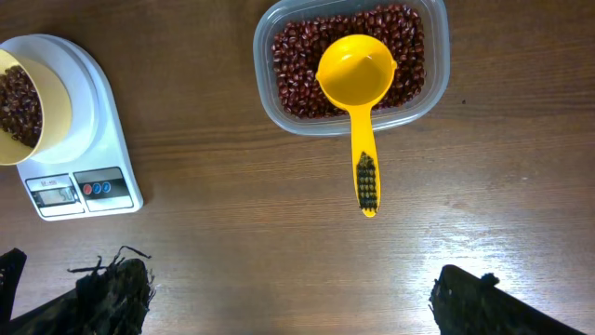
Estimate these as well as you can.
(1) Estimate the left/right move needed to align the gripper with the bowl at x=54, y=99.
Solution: 0.248 metres to the left
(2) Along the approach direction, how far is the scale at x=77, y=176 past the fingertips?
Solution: 0.263 metres
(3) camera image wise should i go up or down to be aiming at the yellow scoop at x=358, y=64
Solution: up
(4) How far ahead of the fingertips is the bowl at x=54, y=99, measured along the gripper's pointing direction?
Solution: 0.234 metres
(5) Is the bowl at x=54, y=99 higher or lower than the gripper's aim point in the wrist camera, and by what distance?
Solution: 0.007 metres up
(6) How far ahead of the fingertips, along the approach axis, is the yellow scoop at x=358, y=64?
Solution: 0.214 metres
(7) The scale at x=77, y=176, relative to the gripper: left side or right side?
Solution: left
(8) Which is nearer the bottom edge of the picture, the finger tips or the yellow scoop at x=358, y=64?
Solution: the finger tips
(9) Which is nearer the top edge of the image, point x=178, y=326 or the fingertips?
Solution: the fingertips
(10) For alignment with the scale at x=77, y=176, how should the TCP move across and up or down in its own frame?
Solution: 0.275 metres to the left; 0.095 metres down
